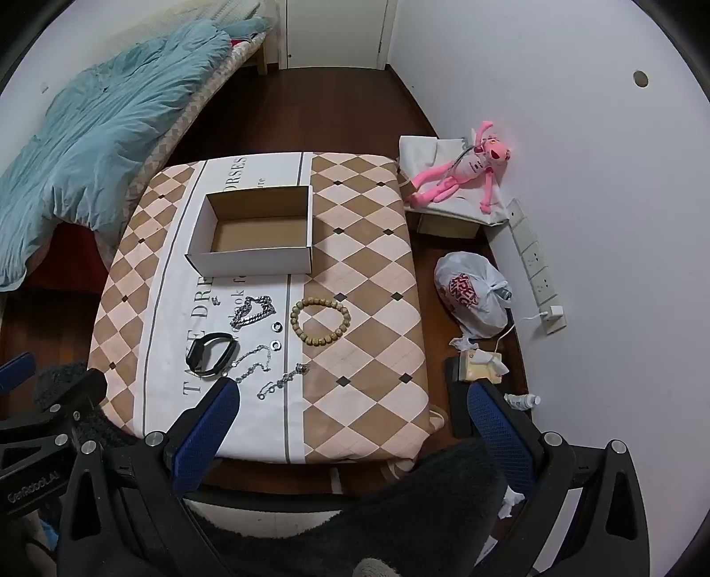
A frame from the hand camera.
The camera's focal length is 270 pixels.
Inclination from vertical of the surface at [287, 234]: 89°
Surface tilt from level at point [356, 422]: 0°
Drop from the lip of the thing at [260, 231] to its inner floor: 6.7 cm
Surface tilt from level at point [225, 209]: 87°
